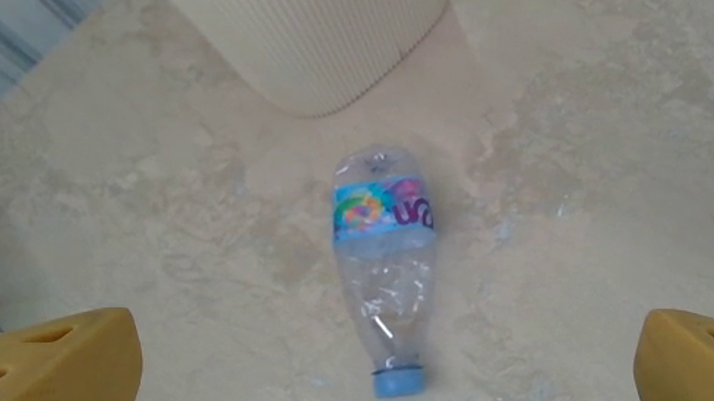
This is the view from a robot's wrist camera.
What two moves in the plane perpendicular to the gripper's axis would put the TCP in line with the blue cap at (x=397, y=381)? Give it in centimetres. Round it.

1cm right, then 22cm down

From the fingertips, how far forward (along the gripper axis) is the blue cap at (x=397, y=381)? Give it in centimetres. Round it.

18cm

